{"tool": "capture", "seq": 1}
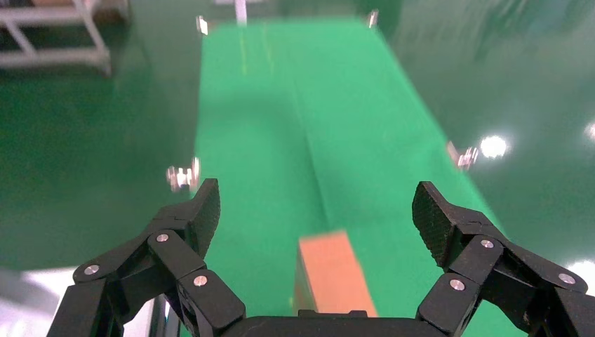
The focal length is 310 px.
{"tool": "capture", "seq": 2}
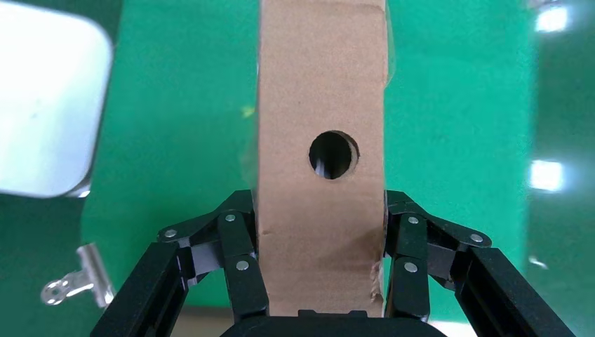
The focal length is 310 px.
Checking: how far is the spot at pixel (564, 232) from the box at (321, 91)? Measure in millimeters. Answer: It's about 551mm.
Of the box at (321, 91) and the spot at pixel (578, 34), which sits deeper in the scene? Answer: The spot at pixel (578, 34) is deeper.
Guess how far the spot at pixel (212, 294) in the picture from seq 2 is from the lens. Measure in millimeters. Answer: 396mm or so.
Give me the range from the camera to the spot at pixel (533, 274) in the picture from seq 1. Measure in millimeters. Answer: About 89mm from the camera.
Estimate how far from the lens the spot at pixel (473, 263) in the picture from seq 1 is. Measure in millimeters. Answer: It's 91mm away.
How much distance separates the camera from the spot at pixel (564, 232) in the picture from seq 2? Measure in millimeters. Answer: 471mm or so.
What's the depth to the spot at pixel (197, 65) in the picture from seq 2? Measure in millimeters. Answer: Approximately 440mm.
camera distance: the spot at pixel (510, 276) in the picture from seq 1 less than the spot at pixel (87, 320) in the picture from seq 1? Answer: Nope
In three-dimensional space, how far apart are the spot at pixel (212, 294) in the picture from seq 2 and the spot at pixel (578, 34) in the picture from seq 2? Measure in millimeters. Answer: My estimate is 697mm.
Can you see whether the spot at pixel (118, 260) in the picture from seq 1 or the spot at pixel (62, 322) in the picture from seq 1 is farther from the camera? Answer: The spot at pixel (118, 260) in the picture from seq 1 is further away.
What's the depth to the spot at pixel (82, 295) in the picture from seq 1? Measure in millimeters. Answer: The spot at pixel (82, 295) in the picture from seq 1 sits about 77mm away.
